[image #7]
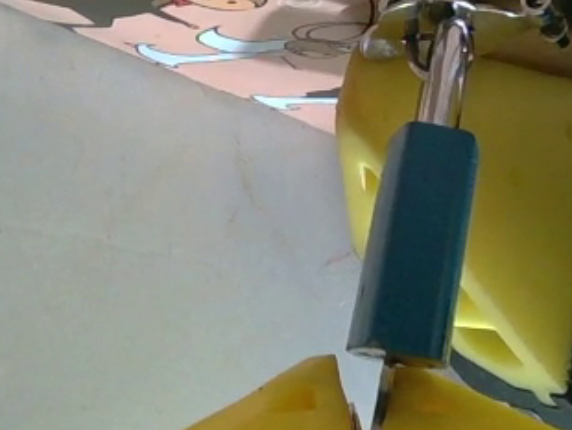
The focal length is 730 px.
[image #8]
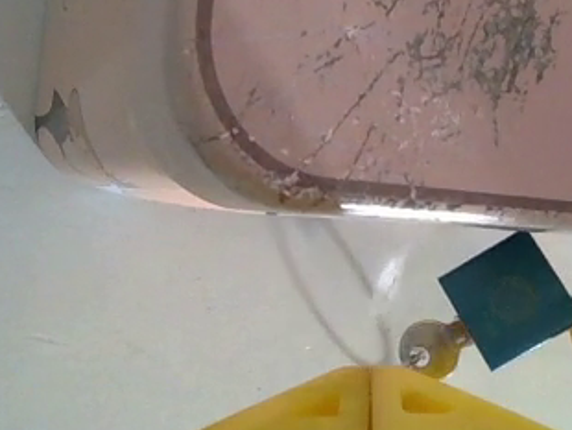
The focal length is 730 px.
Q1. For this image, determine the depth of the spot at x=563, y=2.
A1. 9.2 centimeters

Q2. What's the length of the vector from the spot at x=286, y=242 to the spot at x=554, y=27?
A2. 9.1 centimeters

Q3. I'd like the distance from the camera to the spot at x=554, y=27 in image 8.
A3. 9.1 centimeters

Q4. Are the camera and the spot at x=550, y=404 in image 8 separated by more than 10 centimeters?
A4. yes

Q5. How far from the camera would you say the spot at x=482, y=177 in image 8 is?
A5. 8.6 centimeters

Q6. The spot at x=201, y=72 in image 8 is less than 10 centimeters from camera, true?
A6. yes

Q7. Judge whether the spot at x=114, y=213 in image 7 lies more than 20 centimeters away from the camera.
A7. no

